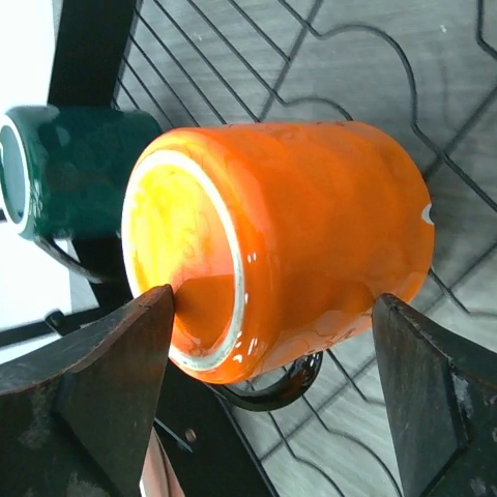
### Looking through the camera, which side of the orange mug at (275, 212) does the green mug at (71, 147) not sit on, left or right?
right

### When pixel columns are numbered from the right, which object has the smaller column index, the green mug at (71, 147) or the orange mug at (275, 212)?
the orange mug

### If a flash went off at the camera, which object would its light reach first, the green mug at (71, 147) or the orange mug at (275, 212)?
the orange mug

